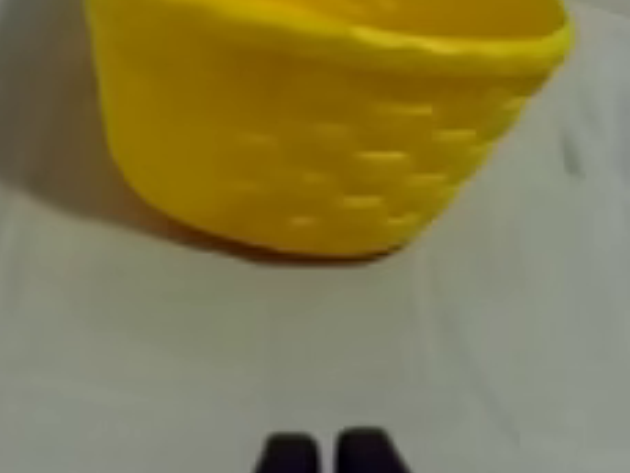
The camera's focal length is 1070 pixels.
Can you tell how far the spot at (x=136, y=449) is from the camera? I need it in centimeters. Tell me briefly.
The spot at (x=136, y=449) has a depth from the camera of 34.3 centimeters.
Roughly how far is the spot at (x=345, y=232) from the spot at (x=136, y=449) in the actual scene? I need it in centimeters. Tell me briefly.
The straight-line distance between the spot at (x=345, y=232) and the spot at (x=136, y=449) is 12.8 centimeters.
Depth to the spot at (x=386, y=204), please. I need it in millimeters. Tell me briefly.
From the lens, the spot at (x=386, y=204) is about 415 millimeters away.
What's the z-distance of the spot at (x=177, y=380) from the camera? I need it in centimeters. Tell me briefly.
From where the picture was taken, the spot at (x=177, y=380) is about 37.1 centimeters away.
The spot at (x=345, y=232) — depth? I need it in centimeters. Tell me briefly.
The spot at (x=345, y=232) has a depth from the camera of 42.2 centimeters.
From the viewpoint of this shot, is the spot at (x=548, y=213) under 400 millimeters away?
no
